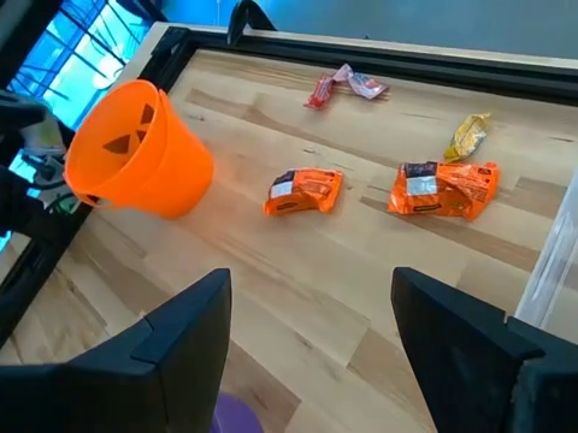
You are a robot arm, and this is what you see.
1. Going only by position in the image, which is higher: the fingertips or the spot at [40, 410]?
In the image, the fingertips appear higher than the spot at [40, 410].
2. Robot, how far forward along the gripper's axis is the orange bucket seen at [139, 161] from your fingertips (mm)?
Along where the gripper points, the separation between its tips and the orange bucket seen at [139, 161] is 295 mm.
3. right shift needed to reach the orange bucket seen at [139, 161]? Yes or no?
No.
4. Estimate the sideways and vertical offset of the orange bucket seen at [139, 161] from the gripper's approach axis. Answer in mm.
The sideways and vertical offset from the gripper's axis to the orange bucket seen at [139, 161] is 158 mm to the left and 30 mm down.
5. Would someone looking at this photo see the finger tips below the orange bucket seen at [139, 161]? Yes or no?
Yes.
